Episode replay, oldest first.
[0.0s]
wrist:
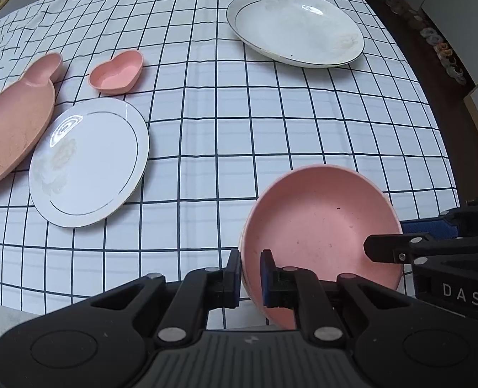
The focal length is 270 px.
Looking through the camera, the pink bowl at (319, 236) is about 0.182 metres away.
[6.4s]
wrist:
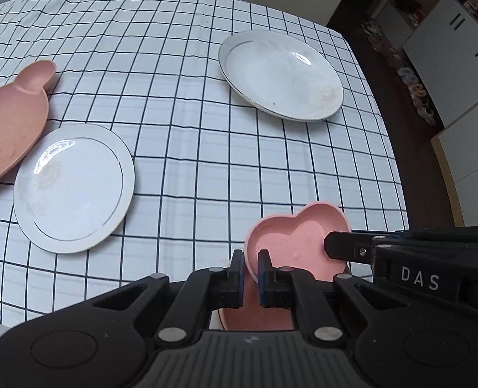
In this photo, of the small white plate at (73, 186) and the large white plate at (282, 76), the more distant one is the large white plate.
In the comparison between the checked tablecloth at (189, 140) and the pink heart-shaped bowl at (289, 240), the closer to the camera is the pink heart-shaped bowl.
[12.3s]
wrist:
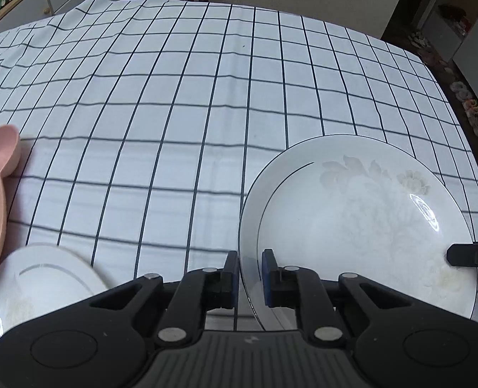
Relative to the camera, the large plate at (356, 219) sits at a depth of 0.191 metres.
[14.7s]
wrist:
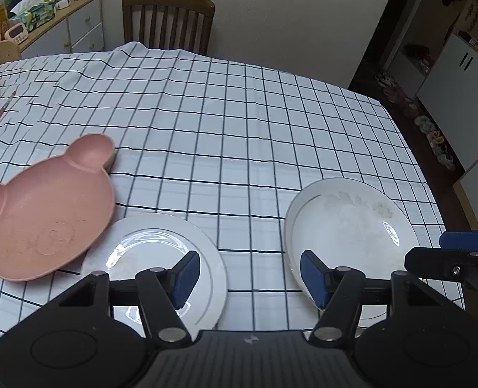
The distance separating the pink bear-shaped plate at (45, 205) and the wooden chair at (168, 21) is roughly 1.038 metres.
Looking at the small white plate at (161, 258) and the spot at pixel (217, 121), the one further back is the spot at pixel (217, 121).
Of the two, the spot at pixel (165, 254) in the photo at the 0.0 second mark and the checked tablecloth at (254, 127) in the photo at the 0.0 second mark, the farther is the checked tablecloth at (254, 127) in the photo at the 0.0 second mark.
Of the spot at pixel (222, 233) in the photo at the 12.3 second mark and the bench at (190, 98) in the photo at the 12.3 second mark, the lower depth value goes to the spot at pixel (222, 233) in the photo at the 12.3 second mark.
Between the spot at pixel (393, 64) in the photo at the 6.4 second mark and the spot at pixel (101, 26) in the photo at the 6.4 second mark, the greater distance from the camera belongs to the spot at pixel (393, 64) in the photo at the 6.4 second mark.
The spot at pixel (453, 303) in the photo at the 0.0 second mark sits 0.070 metres from the camera.
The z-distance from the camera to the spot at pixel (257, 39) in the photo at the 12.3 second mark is 0.317 metres.
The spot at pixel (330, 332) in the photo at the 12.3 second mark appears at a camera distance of 0.059 metres.
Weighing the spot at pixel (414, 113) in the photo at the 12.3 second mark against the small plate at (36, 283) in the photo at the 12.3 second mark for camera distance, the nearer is the small plate at (36, 283) in the photo at the 12.3 second mark.
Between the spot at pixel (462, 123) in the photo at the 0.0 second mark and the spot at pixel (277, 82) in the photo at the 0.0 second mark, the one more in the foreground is the spot at pixel (277, 82) in the photo at the 0.0 second mark.
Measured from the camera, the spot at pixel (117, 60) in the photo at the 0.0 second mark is 0.296 metres away.
